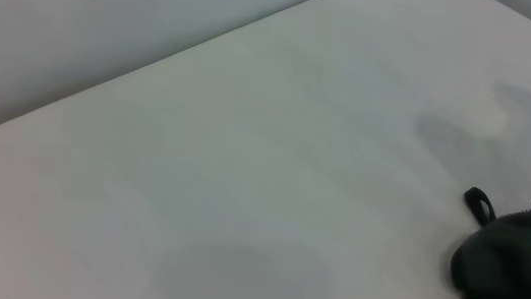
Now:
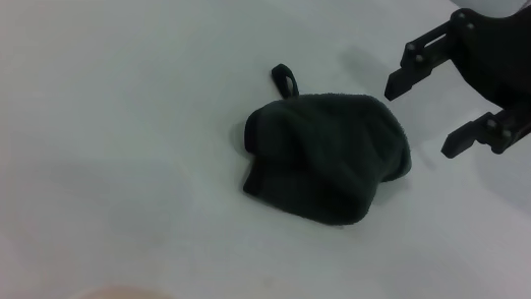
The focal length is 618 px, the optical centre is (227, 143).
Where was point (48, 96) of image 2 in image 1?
[277, 182]
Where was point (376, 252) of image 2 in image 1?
out of view
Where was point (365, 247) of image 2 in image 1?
out of view
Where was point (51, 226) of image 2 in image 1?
[288, 296]
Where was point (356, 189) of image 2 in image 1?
out of view
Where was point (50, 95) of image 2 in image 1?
[278, 182]
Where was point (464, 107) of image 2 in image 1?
out of view
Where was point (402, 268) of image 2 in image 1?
out of view
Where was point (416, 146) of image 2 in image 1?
out of view
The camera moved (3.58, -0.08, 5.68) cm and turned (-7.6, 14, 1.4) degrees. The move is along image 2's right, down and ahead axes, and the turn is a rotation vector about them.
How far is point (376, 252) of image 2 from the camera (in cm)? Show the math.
In image 1: out of view, so can't triangulate
Depth ≈ 40.7 cm
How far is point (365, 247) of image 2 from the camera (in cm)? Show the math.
In image 1: out of view, so can't triangulate
Depth ≈ 40.7 cm
